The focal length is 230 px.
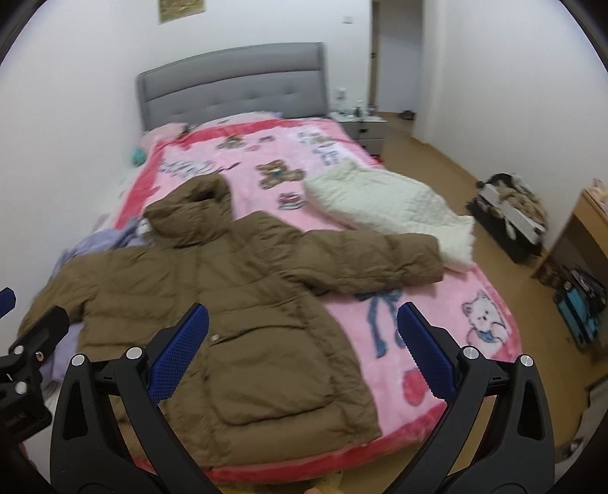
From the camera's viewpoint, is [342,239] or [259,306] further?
[342,239]

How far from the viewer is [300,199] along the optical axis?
0.805 metres

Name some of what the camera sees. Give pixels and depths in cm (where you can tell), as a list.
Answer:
- wooden desk [578, 236]
- blanket [437, 304]: 48.1 cm
- floor [465, 184]: 191.3 cm

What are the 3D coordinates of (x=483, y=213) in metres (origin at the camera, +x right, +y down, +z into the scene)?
(1.434, -0.203, 1.426)

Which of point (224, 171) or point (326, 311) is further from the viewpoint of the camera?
point (224, 171)

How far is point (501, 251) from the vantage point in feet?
4.162

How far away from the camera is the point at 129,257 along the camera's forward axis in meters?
0.473

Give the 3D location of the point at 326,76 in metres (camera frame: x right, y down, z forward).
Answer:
(0.208, -1.428, 1.669)

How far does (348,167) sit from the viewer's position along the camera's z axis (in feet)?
2.586

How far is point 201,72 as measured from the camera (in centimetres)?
130.9

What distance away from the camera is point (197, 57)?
1231 millimetres

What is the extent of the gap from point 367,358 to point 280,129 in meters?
1.358

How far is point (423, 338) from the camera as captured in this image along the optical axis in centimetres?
8.1

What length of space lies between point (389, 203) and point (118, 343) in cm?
75.9

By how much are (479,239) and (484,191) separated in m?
0.397

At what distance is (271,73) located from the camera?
1.471 m

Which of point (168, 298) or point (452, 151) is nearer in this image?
point (168, 298)

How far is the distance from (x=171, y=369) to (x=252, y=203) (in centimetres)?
75.6
